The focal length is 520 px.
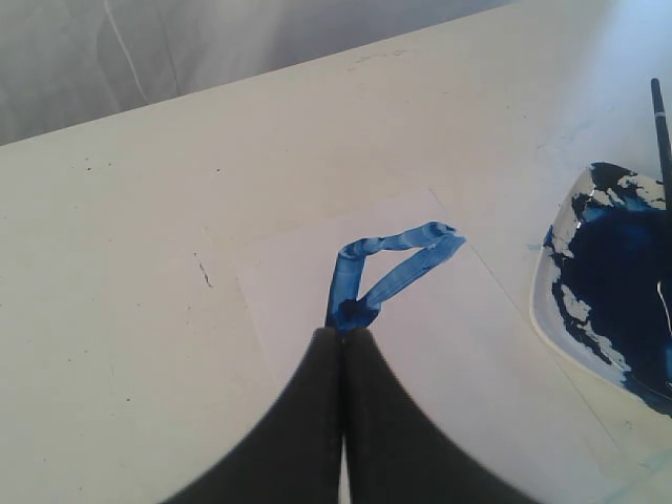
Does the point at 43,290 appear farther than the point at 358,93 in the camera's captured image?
No

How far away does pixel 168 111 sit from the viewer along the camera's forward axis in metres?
0.626

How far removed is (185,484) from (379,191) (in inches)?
12.49

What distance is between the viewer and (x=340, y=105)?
0.637m

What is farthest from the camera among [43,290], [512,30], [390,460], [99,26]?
[512,30]

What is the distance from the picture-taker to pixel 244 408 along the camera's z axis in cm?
38.9

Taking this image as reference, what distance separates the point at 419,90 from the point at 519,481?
1.510 ft

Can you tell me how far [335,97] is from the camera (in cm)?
64.9

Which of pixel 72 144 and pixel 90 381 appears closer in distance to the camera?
pixel 90 381

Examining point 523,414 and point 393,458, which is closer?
point 393,458

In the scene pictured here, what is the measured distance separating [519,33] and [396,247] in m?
0.448

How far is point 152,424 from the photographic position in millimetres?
382

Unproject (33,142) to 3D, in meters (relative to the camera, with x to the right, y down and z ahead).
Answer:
(-0.338, -0.097, 0.587)

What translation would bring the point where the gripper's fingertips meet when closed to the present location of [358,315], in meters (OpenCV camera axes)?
(0.019, 0.042, 0.323)

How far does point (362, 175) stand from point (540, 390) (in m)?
0.268

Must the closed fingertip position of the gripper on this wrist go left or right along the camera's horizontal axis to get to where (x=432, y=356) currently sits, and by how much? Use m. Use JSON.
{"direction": "right", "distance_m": 0.077}

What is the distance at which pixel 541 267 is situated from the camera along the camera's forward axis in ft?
1.483

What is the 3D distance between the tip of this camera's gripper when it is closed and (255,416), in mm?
293

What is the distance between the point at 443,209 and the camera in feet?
1.712

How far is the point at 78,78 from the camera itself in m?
0.687

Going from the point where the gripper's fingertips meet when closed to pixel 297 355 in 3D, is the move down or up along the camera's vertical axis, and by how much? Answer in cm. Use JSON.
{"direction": "down", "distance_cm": 7.0}

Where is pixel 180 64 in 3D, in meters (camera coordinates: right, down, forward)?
(-0.226, -0.241, 0.763)

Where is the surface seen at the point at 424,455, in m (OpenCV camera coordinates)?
(0.012, 0.030, 0.069)

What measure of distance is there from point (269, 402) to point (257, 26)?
57.7 centimetres

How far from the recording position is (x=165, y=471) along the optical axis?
1.184 feet

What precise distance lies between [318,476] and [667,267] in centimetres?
50.7

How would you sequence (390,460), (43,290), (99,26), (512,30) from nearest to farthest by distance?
(390,460), (43,290), (99,26), (512,30)
